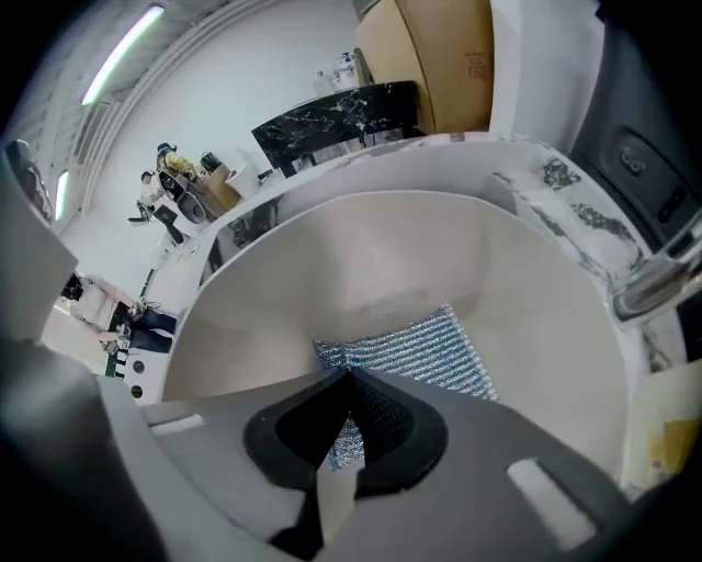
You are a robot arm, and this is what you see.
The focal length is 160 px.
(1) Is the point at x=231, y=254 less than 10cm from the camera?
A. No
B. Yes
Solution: A. No
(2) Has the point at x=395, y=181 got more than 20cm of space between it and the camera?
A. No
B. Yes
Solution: A. No
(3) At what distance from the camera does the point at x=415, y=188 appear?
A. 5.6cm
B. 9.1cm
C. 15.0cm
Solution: C. 15.0cm
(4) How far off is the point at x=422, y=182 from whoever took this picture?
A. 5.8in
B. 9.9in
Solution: A. 5.8in
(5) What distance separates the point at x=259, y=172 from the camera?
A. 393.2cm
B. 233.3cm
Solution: B. 233.3cm
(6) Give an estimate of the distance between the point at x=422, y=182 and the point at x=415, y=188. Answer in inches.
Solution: 0.4in.
